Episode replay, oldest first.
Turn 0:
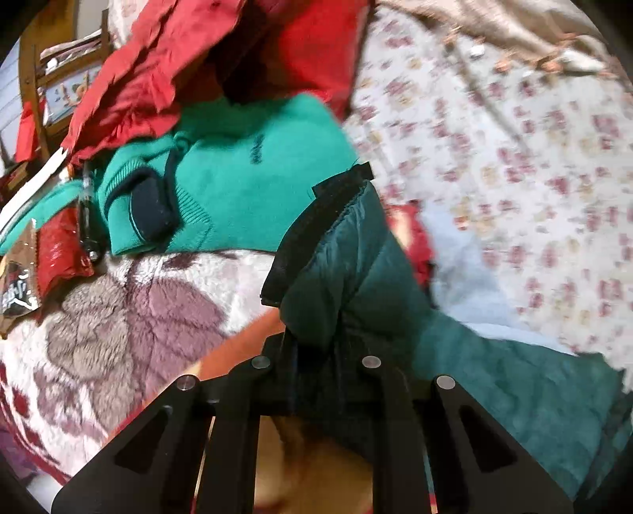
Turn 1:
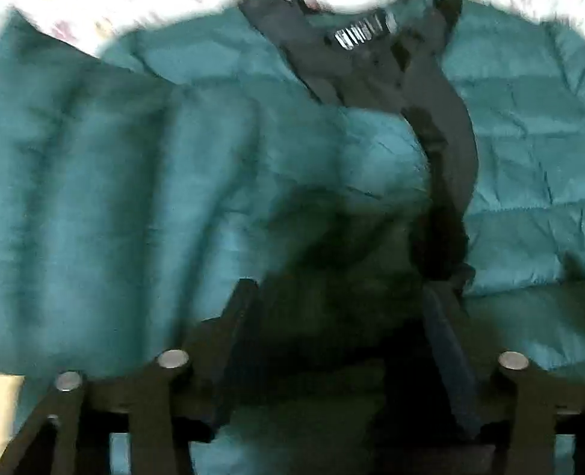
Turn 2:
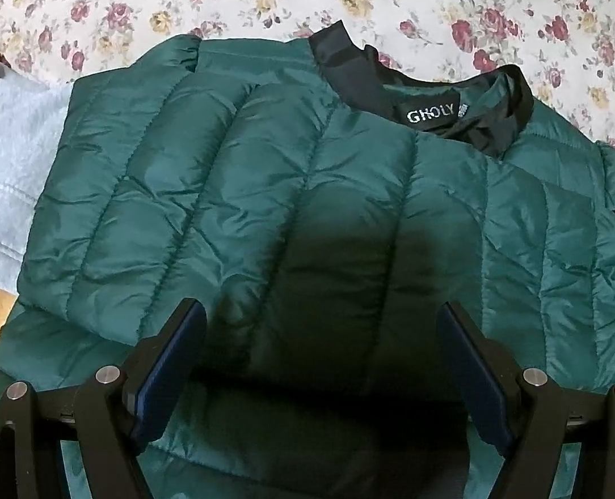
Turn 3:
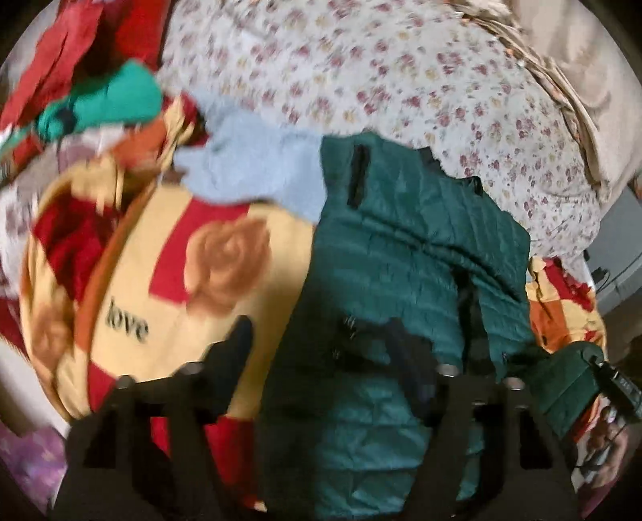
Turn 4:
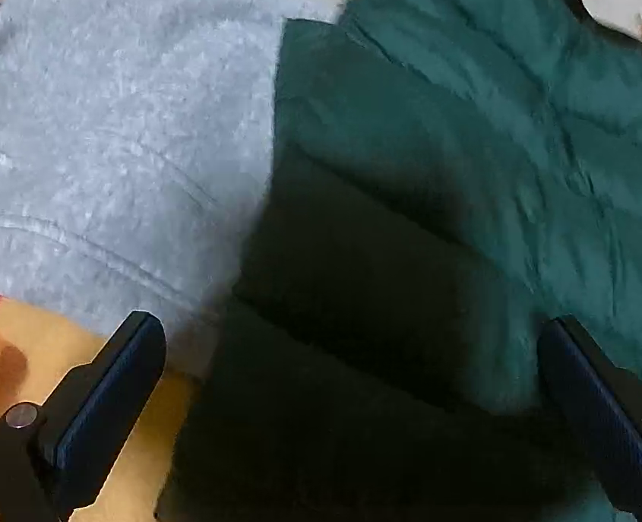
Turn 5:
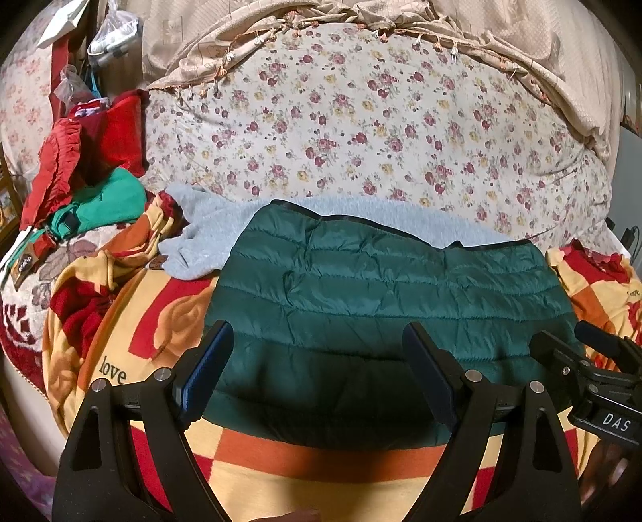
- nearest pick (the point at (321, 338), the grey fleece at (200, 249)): the point at (321, 338)
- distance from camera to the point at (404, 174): 463 mm
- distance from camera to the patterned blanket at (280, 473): 154 mm
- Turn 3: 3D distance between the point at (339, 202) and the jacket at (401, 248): 101 mm
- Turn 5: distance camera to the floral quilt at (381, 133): 455 mm
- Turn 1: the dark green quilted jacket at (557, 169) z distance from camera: 192 mm
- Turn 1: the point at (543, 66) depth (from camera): 212 mm
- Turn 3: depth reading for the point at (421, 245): 319 mm
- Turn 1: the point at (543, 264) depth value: 170 mm
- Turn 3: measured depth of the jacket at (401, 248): 314 mm
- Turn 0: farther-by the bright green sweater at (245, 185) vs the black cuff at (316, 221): 75 mm
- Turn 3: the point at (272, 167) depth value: 325 mm
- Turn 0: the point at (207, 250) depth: 160 mm
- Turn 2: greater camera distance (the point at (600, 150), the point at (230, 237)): the point at (600, 150)
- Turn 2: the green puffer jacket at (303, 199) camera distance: 165 mm
